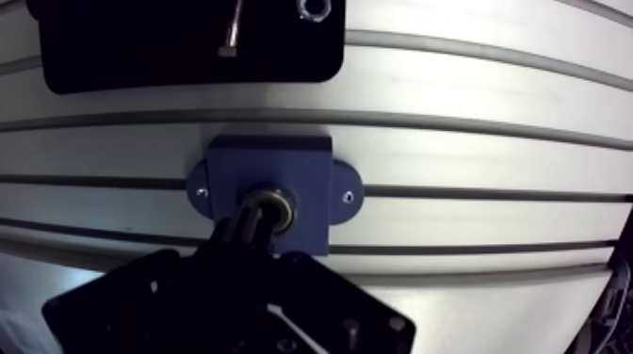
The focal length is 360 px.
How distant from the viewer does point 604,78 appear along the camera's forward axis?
7.79 inches

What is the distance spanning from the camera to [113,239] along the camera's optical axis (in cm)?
27.0

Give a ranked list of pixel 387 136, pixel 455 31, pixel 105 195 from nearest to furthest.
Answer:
pixel 455 31
pixel 387 136
pixel 105 195

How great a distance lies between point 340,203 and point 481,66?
0.421 ft

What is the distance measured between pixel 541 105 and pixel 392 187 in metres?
0.123

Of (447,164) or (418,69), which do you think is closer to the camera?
(418,69)

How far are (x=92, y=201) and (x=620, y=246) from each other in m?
0.489

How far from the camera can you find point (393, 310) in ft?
0.334

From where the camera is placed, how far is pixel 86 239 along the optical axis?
27.1cm

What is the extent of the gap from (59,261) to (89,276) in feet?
0.125

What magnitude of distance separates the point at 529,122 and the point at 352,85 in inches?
4.98

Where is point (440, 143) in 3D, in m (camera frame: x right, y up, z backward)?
(0.083, 0.028, -0.224)

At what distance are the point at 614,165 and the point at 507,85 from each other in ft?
0.449

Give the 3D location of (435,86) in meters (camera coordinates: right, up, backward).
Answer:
(0.075, 0.062, -0.207)

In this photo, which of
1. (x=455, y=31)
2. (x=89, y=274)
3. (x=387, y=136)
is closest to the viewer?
(x=455, y=31)

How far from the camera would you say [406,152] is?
0.228 m

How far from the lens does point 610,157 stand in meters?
0.221

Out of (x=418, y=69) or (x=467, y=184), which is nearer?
(x=418, y=69)

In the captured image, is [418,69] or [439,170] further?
[439,170]

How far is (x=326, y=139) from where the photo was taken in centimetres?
21.8

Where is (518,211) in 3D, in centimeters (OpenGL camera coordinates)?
(15.9, -1.9, -24.6)

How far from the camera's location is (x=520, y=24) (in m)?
0.184

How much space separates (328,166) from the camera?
207 mm
